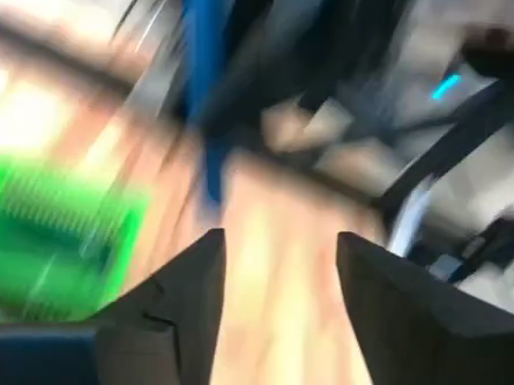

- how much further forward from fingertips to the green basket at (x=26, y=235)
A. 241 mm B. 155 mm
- A
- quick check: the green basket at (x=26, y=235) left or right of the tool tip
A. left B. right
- A
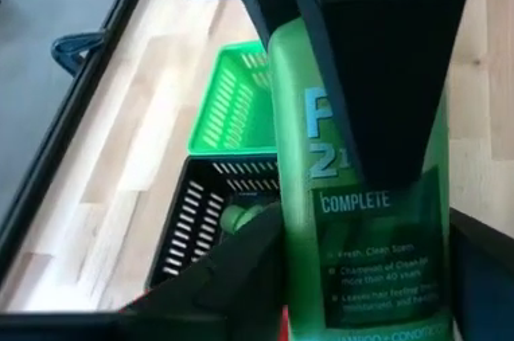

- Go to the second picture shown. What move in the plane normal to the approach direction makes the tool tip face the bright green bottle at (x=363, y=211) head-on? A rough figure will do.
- left 2 mm; up 15 mm
